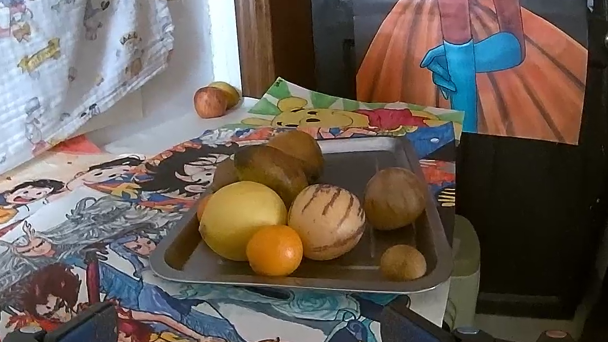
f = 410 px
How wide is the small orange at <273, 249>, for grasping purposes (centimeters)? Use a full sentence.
A gripper closing on the small orange at <273, 249> needs an opening of about 3.4 cm.

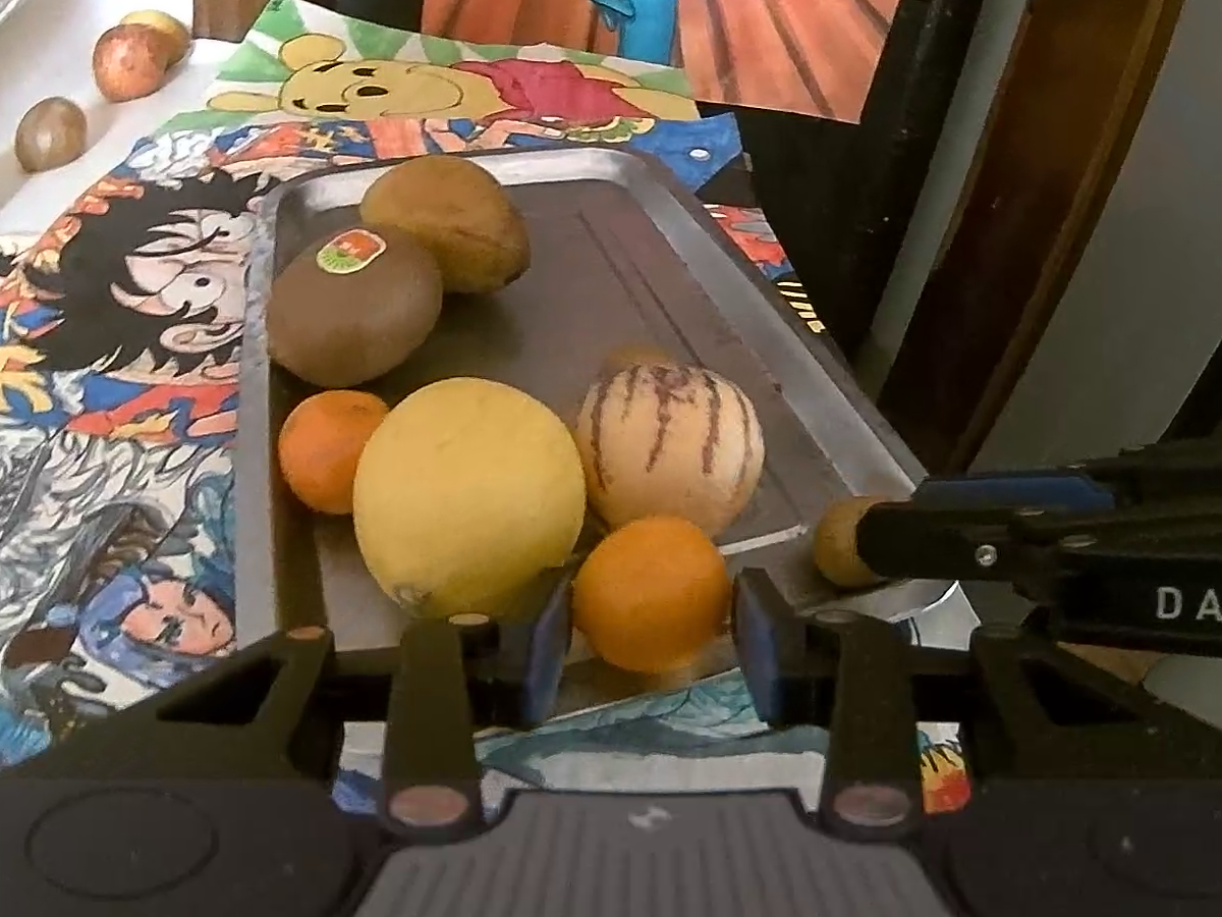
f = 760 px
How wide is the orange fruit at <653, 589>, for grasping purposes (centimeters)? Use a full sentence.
A gripper closing on the orange fruit at <653, 589> needs an opening of about 3.2 cm.

